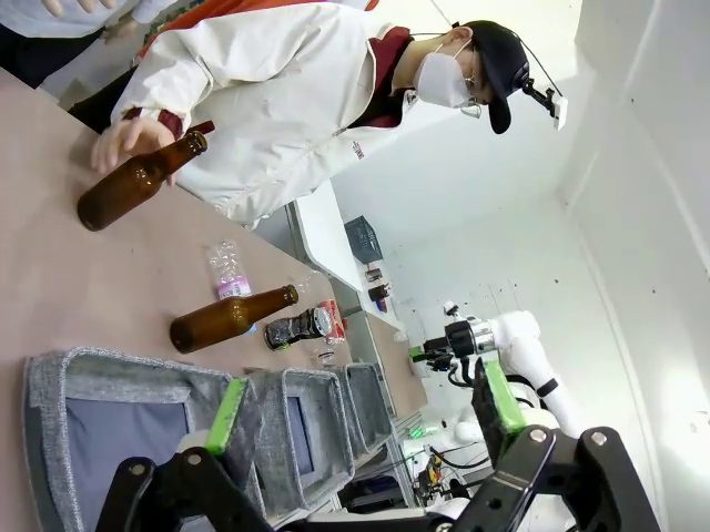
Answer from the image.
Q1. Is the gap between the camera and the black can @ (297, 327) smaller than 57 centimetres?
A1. No.

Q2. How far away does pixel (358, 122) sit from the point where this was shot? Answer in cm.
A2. About 78.9 centimetres.

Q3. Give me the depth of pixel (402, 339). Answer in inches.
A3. About 106.3 inches.

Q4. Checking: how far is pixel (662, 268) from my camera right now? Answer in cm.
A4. About 205.6 centimetres.

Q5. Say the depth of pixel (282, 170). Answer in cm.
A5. About 80.8 centimetres.

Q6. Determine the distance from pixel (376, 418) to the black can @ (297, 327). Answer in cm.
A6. About 50.9 centimetres.

